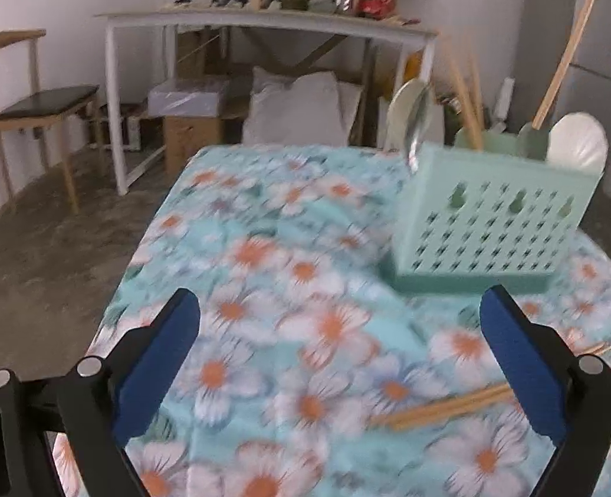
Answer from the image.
Input: Tell me: point (508, 38) or point (594, 32), which is nearer the camera?
Output: point (594, 32)
Input: For point (118, 125) and point (175, 221), which is farther from the camera?
Output: point (118, 125)
Input: whether point (151, 202) is farther from the viewer than point (299, 66)
(yes/no)
Output: no
Input: What distance is point (439, 115) from the camera at?
Output: 1.82 m
Input: Give me the direct distance from point (151, 202) to point (118, 125).
Output: 0.33 m
